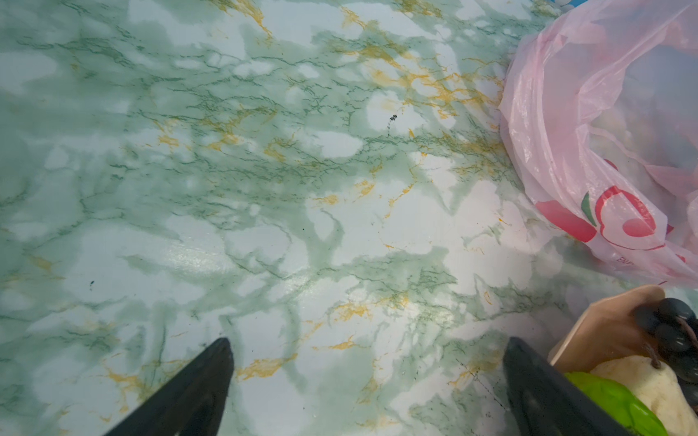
**Would you say the spot at pixel (130, 384) or the spot at pixel (463, 112) is farther from the camera?**
spot at pixel (463, 112)

**Tell me how far it is between the spot at pixel (295, 435) and the spot at pixel (358, 326). Give it in centimetres.**
7.6

**Out of the spot at pixel (295, 435) and the spot at pixel (486, 376), which one is the farther away?**
spot at pixel (486, 376)

**What's the camera's distance to the spot at pixel (358, 326), in centimetres?**
21.9

**Give the depth of the spot at pixel (243, 146) relative to the camera. Give it in centimetres.**
21.4

**Measure how far the spot at pixel (130, 384) and the spot at pixel (486, 376) are from each other. Give it in centimetres.**
25.8

**Estimate the distance between the camera and the spot at pixel (375, 208). Give it in centimetres.**
23.7

